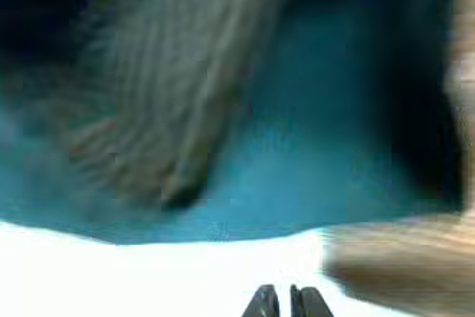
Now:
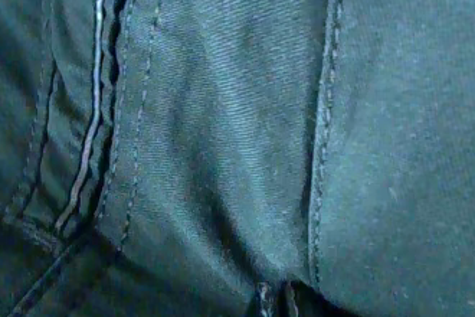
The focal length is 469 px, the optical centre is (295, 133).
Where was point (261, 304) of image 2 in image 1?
on the gripper
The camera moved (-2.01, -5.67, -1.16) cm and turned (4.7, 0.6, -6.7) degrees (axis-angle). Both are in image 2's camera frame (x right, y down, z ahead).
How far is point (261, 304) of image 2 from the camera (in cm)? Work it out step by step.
In image 1: it moves with the camera, so can't triangulate
Depth by eye: about 8.0 cm
